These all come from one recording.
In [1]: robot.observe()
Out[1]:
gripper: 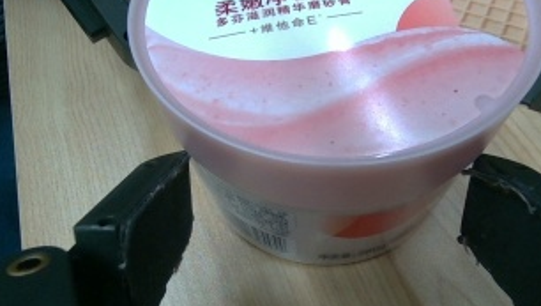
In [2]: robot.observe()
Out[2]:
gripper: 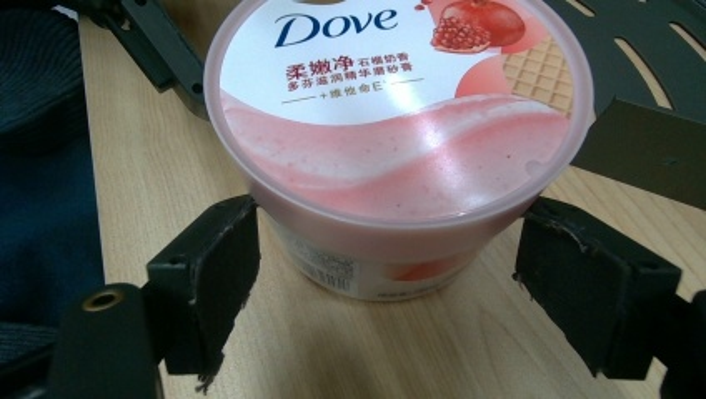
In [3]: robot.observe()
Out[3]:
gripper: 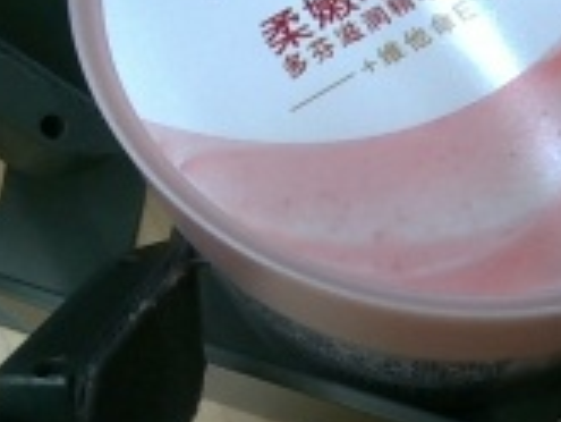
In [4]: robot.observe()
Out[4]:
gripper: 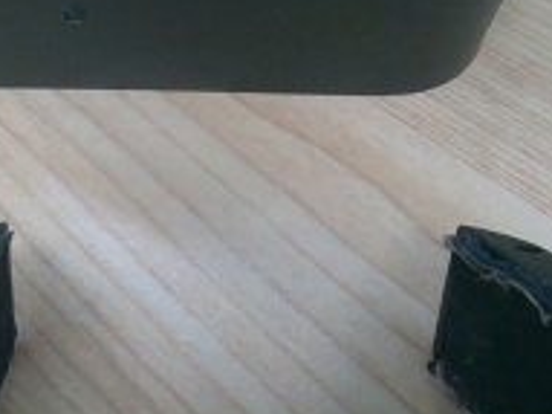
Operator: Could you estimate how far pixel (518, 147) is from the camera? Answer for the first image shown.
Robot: Approximately 14.3 cm
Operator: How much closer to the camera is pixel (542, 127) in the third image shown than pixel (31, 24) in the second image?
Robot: 13.0 cm
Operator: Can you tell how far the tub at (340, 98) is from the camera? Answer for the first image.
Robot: Approximately 6.6 cm
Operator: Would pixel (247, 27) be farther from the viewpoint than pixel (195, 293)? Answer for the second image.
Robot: Yes
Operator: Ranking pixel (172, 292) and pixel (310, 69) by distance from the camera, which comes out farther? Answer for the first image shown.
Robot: Pixel (172, 292)
